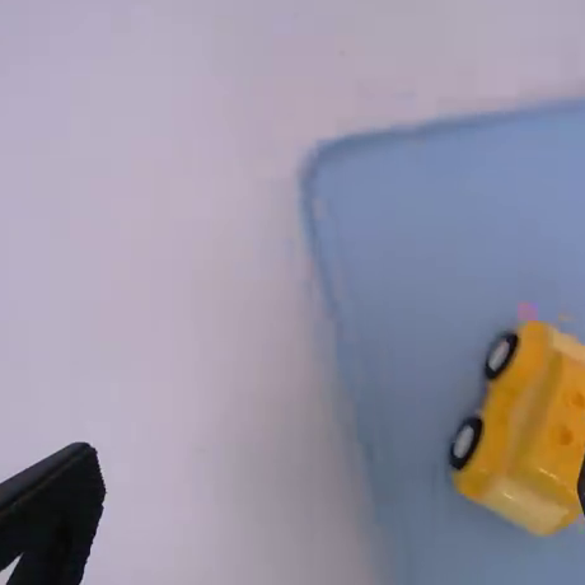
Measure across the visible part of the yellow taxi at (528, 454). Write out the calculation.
True span ≈ 8.6 cm
Opposite edges: (498, 515), (584, 345)
Apparent span = √((584 − 498)² + (515 − 345)²) = 191 px
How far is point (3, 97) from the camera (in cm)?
27.6
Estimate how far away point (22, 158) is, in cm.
27.0
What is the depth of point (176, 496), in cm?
24.2
